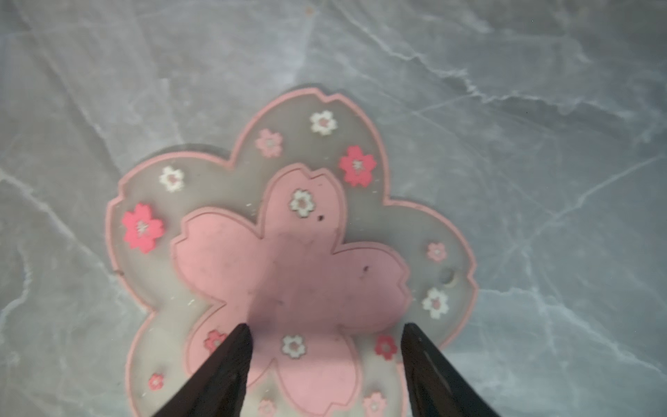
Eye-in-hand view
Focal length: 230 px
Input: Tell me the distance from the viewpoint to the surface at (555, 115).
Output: 4.0 inches
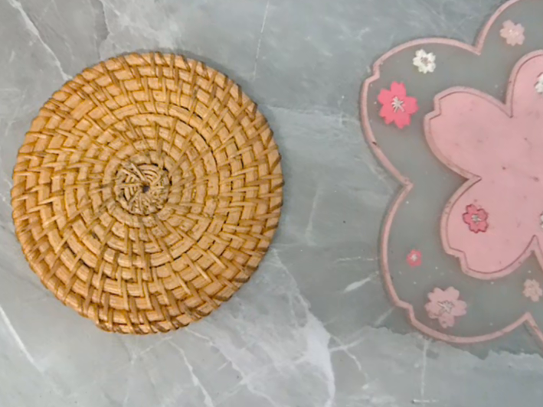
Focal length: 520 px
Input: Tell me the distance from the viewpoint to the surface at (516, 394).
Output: 8.0 inches
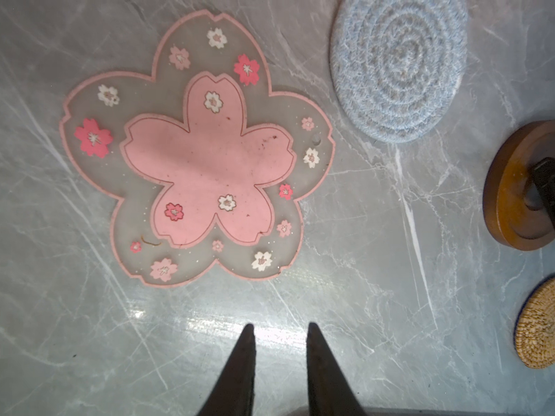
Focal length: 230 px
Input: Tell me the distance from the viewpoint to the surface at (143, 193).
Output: 5.5 inches
